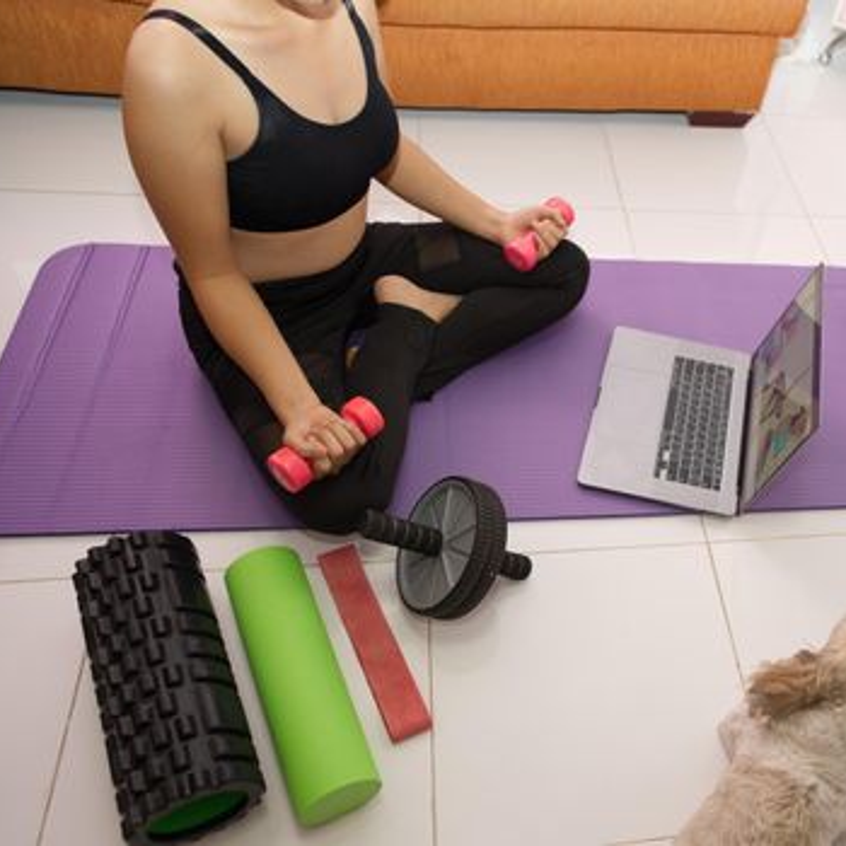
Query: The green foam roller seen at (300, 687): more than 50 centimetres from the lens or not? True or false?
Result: True
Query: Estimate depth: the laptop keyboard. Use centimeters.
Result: 143 centimetres
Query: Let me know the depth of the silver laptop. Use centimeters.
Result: 145 centimetres
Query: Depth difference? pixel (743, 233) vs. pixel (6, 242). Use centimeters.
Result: 25 centimetres
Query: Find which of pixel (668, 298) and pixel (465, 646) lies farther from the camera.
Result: Pixel (668, 298)
